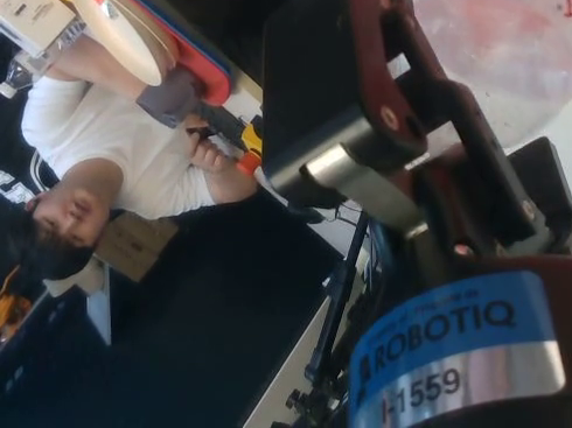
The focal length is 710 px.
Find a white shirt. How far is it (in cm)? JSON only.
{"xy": [76, 121], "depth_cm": 181.0}
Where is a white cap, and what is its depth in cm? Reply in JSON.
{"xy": [6, 89], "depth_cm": 148.5}
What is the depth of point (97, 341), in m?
3.432
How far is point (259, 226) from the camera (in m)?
3.088
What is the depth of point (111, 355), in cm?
334.9
